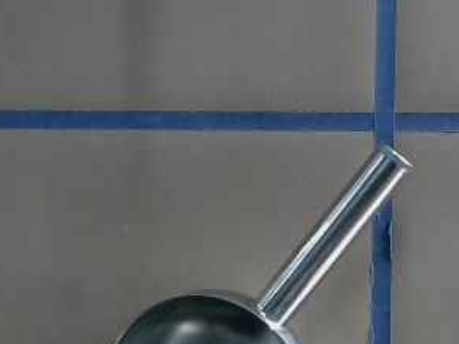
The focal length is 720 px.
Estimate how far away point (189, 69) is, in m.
0.380
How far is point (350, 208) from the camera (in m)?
0.320
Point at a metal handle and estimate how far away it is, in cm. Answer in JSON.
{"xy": [381, 172], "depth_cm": 31.6}
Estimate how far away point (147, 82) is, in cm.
38.1
